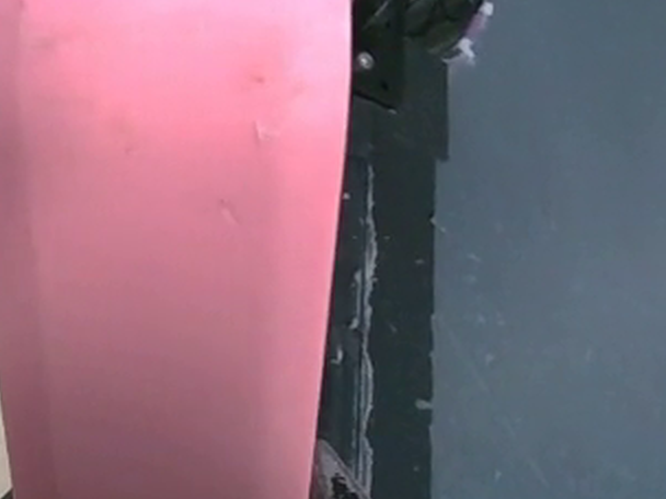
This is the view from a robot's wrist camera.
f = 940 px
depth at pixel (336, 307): 46 centimetres
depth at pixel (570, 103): 67 centimetres
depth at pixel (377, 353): 47 centimetres
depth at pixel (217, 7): 7 centimetres
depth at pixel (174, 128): 7 centimetres
